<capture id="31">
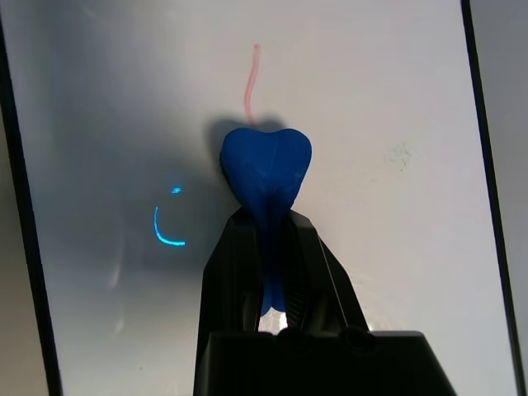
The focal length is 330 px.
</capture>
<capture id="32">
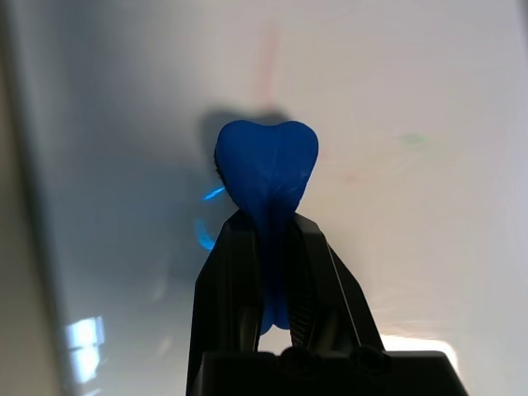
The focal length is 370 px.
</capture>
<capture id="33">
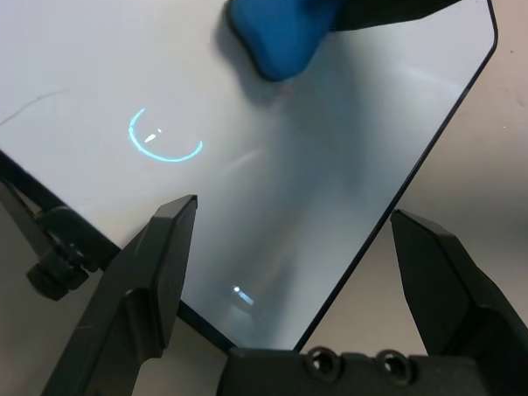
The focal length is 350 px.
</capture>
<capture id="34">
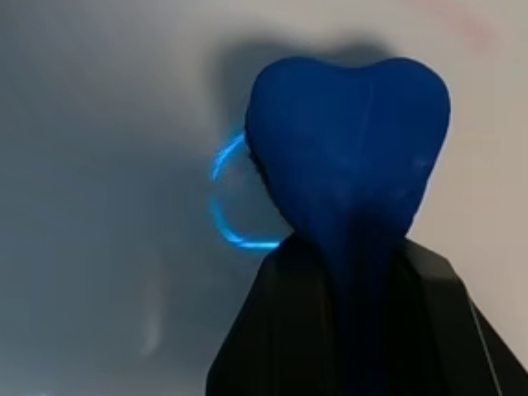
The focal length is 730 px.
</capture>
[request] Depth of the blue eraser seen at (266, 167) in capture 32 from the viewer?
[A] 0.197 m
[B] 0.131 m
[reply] B
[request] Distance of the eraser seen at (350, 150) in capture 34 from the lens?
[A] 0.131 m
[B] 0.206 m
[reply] A
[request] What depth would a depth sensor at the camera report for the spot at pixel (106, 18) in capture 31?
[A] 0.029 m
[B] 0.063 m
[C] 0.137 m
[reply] C
